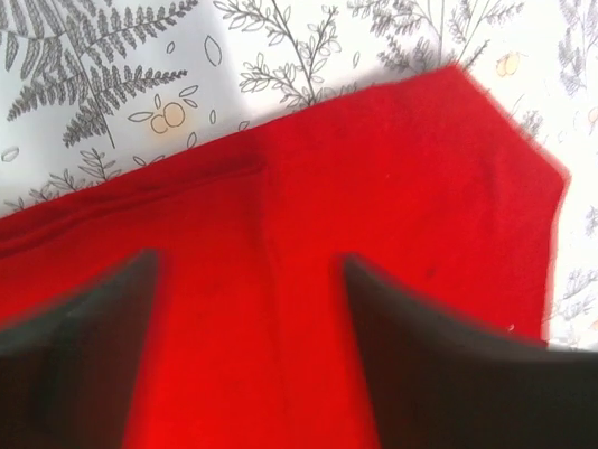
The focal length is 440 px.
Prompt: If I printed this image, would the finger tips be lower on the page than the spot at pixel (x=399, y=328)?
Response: No.

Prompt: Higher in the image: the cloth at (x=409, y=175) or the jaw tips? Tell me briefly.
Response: The cloth at (x=409, y=175) is higher in the image.

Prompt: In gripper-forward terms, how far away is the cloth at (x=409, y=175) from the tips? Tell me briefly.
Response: Close to 0.063 m.

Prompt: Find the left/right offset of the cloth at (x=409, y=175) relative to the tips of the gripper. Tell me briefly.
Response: Close to 0.076 m right.

